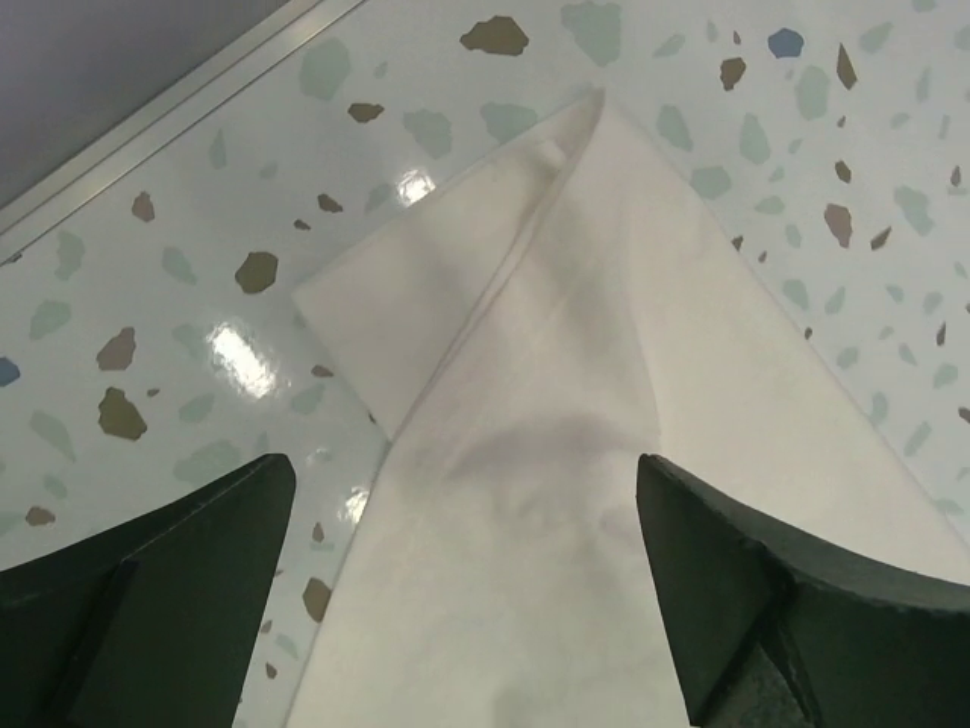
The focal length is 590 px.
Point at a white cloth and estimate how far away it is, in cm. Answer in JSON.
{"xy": [556, 322], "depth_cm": 25.4}
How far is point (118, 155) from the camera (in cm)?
22.6
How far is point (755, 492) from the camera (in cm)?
27.7
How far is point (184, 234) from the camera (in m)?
0.231
